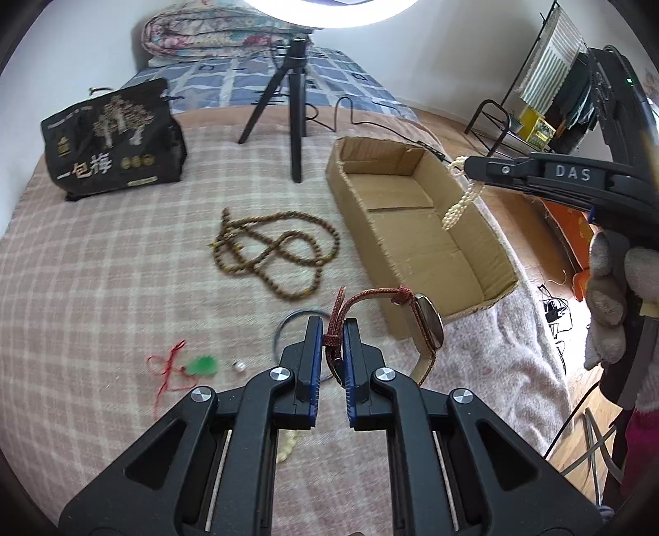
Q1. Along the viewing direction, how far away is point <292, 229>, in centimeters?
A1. Its depth is about 29.2 centimeters.

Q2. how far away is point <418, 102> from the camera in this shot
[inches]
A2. About 62.8 inches from the camera.

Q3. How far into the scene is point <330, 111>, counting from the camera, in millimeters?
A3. Point <330, 111> sits about 495 millimeters away.

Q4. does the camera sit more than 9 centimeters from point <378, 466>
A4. Yes.

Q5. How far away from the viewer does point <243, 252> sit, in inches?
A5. Looks like 10.3 inches.

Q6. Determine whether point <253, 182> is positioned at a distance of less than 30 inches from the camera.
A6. Yes.

